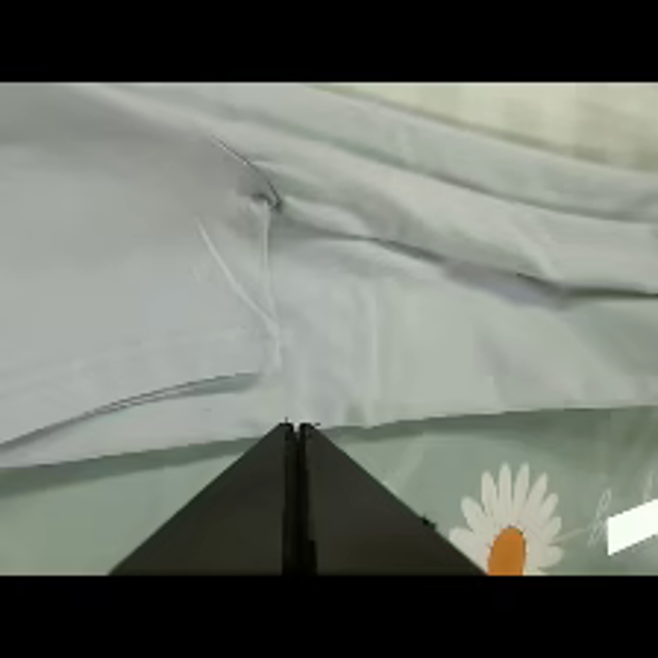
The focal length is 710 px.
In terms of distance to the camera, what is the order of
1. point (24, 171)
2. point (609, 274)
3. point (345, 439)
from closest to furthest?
point (24, 171)
point (345, 439)
point (609, 274)

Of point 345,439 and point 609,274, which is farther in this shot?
point 609,274

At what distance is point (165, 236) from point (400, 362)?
5.92 inches

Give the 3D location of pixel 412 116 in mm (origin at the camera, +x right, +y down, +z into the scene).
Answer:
(58, -123, 385)

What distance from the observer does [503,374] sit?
43.7 cm

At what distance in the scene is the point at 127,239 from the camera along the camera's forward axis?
287 millimetres

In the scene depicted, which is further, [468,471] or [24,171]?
[468,471]

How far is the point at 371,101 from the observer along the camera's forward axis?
36.6cm

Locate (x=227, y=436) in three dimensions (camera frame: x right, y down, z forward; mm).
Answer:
(-36, 43, 318)

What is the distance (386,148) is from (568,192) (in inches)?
6.65

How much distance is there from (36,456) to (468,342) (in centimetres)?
25.1

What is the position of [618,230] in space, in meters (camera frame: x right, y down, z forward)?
(0.227, -0.080, 0.515)

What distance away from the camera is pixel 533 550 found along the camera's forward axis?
45.9 centimetres

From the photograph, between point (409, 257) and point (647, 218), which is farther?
point (647, 218)

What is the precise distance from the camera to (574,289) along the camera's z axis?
48.3cm

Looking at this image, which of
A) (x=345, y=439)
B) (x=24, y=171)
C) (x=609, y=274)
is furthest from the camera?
(x=609, y=274)

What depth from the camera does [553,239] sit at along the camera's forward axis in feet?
1.528

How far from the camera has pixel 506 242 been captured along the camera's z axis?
43.6cm

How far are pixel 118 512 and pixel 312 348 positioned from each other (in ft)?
0.390

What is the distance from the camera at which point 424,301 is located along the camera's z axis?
0.393 meters

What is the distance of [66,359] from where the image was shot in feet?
0.896

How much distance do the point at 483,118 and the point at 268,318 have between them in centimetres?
19.6

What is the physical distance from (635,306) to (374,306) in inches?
10.48
